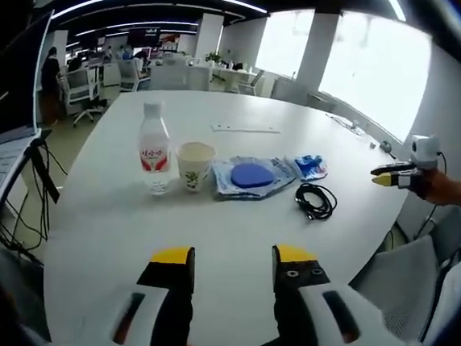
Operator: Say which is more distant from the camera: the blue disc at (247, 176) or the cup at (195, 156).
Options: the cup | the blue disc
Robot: the blue disc
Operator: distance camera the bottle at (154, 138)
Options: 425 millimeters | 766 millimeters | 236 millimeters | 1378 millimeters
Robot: 236 millimeters
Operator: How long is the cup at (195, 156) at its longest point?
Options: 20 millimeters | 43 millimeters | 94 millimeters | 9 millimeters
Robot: 94 millimeters
